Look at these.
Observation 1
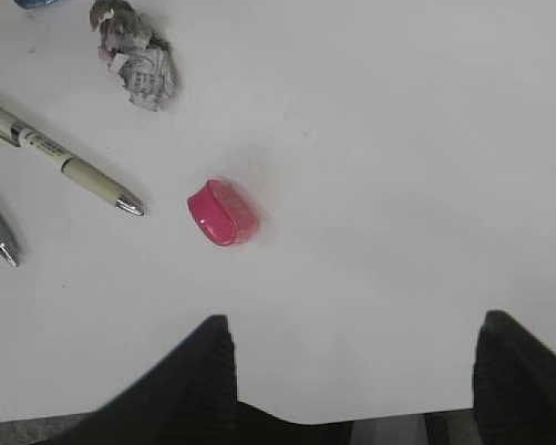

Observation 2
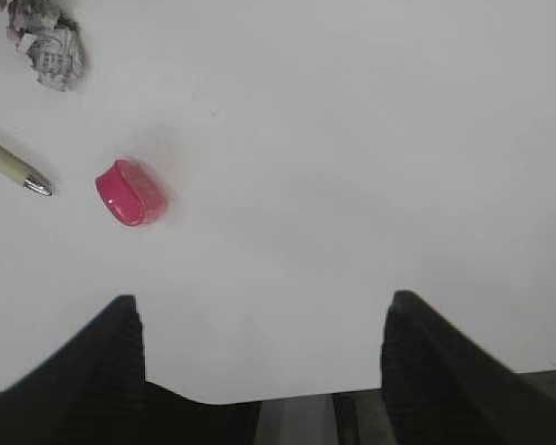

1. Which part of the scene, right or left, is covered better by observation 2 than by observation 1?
right
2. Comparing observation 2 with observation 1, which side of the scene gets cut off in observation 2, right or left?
left
